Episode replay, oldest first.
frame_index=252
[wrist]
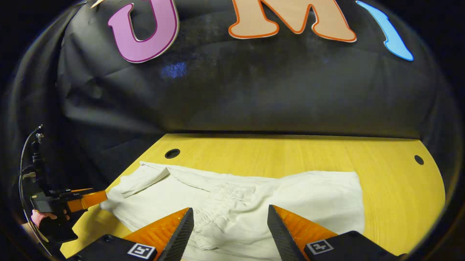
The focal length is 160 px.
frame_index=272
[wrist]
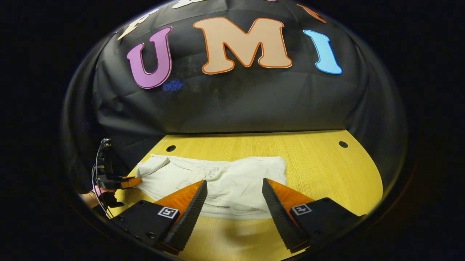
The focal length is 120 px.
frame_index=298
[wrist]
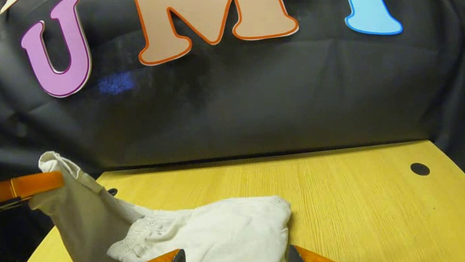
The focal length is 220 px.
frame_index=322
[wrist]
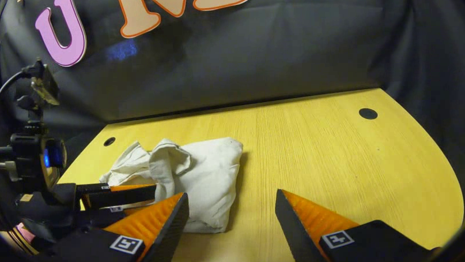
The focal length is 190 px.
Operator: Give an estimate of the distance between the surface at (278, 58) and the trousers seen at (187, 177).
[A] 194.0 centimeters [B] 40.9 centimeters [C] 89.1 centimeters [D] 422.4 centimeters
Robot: [B]
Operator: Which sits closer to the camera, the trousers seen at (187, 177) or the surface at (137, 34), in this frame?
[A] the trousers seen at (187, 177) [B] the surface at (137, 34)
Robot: [A]
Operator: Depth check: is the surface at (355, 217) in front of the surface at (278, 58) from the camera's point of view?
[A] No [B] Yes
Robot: [B]
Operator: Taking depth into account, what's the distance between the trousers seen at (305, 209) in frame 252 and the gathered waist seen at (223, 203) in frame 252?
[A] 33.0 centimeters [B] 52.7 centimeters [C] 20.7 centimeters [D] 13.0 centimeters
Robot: [D]
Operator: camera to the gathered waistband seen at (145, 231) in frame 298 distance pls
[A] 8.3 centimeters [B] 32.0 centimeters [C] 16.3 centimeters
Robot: [B]
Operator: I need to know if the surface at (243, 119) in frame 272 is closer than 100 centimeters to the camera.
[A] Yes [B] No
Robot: [A]
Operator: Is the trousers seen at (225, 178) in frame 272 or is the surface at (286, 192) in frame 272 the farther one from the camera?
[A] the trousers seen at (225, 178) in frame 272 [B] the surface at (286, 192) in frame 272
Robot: [A]
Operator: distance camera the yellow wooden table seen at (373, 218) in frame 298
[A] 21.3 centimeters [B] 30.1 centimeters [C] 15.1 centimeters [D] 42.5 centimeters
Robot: [B]
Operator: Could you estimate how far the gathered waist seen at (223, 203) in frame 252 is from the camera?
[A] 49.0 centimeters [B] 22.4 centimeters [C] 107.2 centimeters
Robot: [B]
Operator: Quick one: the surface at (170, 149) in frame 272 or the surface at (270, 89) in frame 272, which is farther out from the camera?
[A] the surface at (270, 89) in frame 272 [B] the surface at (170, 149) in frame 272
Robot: [B]
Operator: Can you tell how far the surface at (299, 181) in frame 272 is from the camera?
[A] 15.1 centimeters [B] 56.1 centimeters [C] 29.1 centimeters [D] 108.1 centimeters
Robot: [C]
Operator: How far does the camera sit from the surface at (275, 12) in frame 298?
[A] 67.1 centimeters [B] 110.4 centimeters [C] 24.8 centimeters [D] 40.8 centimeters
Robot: [D]
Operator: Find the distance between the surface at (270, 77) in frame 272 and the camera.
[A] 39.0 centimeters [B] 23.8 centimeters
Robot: [A]
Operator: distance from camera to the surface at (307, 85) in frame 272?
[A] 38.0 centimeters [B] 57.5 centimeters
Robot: [A]
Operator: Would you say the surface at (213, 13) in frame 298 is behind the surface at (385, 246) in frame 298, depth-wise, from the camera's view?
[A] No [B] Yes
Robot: [B]
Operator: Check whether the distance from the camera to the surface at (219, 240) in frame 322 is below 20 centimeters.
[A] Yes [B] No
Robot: [B]
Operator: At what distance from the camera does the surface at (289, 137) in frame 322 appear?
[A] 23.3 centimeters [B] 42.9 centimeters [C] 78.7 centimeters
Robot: [B]
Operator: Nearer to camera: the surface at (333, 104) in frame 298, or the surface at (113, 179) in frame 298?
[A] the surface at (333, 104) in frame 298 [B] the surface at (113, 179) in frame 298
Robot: [A]
